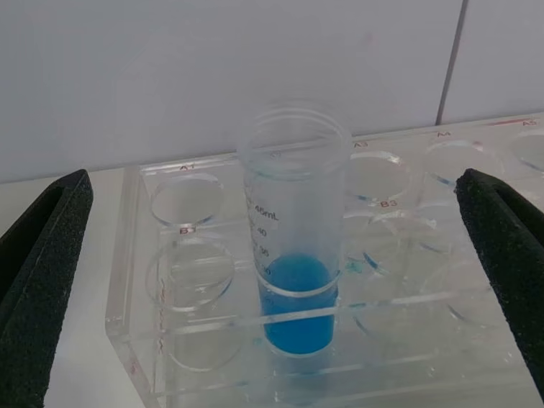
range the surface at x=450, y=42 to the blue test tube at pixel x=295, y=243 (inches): 8
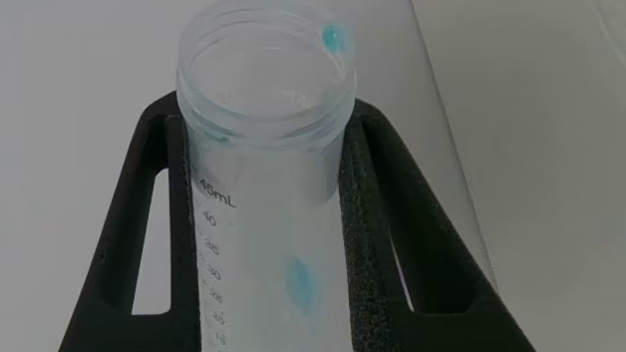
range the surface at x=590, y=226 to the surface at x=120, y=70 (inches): 10
